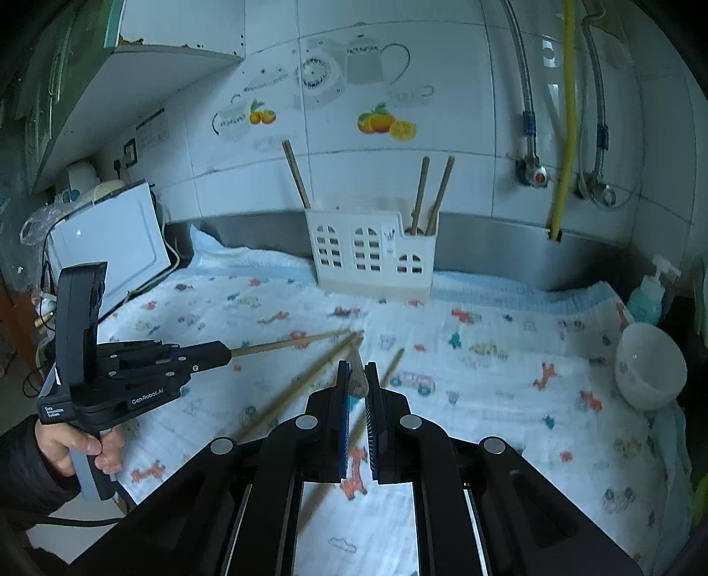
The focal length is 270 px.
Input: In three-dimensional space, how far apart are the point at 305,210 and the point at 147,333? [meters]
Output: 0.349m
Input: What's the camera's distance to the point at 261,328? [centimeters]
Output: 37.7cm
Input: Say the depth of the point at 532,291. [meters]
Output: 0.409m
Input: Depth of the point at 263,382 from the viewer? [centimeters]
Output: 29.3cm
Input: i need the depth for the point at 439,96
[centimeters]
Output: 32.8cm
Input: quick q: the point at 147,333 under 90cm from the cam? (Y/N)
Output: Y
